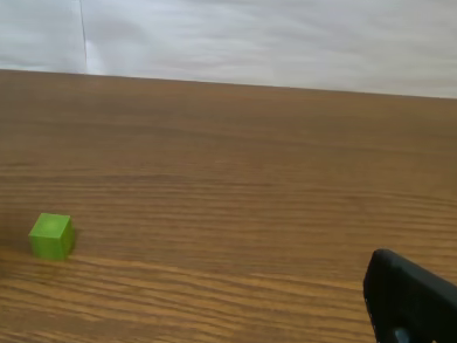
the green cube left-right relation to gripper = left
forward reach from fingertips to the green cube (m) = 0.16
